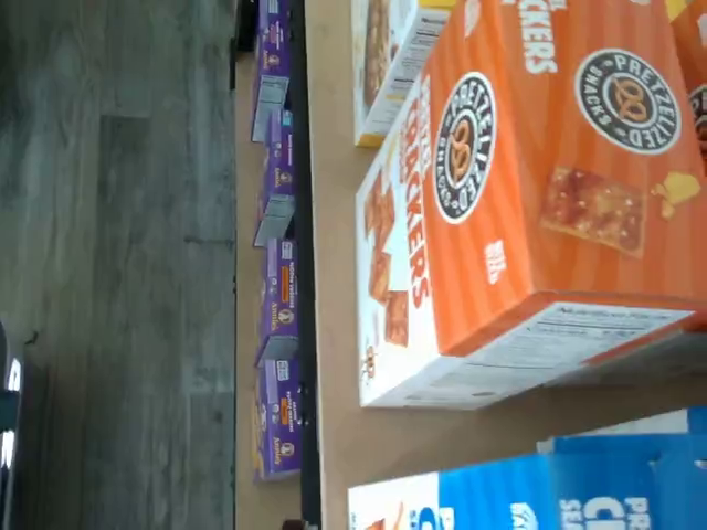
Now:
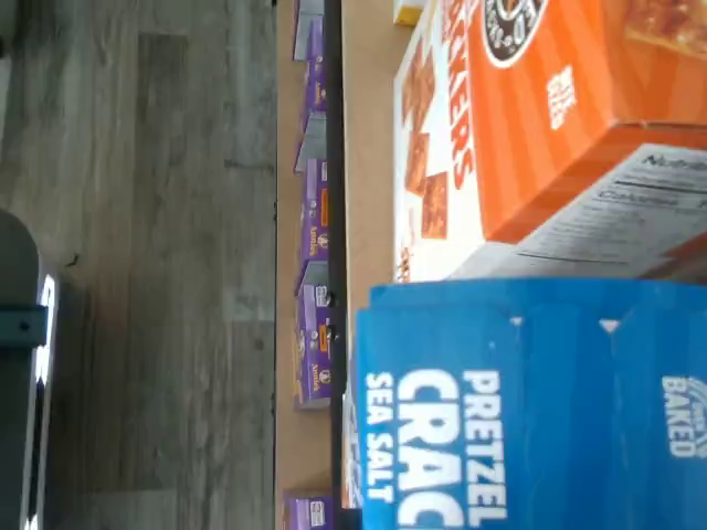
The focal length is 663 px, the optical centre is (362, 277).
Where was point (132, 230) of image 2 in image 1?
[91, 306]
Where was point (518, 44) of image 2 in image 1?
[463, 210]
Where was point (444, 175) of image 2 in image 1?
[405, 293]
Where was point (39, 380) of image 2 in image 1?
[4, 464]
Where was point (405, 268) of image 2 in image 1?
[370, 365]
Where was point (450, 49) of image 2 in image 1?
[407, 191]
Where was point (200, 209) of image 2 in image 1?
[160, 284]
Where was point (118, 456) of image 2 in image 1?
out of view
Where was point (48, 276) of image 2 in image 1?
[14, 360]
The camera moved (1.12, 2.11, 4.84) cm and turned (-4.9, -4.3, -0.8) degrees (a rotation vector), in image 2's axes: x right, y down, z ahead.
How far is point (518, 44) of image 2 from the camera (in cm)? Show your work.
Match in image 1: (463, 210)
Lens distortion: small
Corrected for the turn = (463, 210) rotated by (4.9, 4.3, 0.8) degrees = (518, 152)
Disparity in y = 152 - 44 = 108 px
Pixels from centre = 152 - 277 = -125 px
Depth = (focal length * move down - pixels from centre * move ahead) / disparity = (663 * 2.11 - (-125) * 4.84) / 108 = (1398.93 - (-605)) / 108 = 2003.93 / 108 = 18.6 cm
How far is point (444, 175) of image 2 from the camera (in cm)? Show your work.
Match in image 1: (405, 293)
Lens distortion: small
Corrected for the turn = (405, 293) rotated by (4.9, 4.3, 0.8) degrees = (456, 237)
Disparity in y = 237 - 175 = 62 px
Pixels from centre = 237 - 277 = -40 px
Depth = (focal length * move down - pixels from centre * move ahead) / disparity = (663 * 2.11 - (-40) * 4.84) / 62 = (1398.93 - (-193.6)) / 62 = 1592.53 / 62 = 25.7 cm
